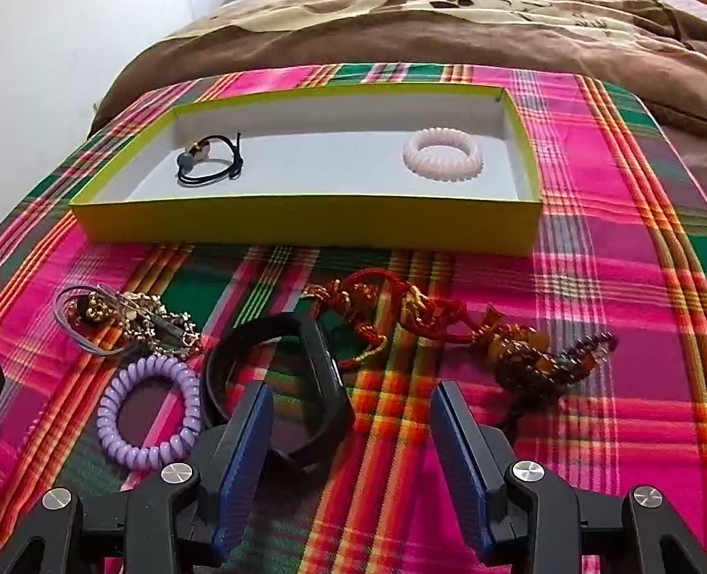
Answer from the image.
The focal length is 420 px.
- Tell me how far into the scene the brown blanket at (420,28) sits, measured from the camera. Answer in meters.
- Looking through the camera, the brown blanket at (420,28) is about 0.726 meters away.
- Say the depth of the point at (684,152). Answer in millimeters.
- The z-distance from the camera to the point at (684,152) is 563 millimeters.
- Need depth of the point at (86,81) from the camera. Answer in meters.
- From where the picture was taken, the point at (86,81) is about 1.275 meters away.
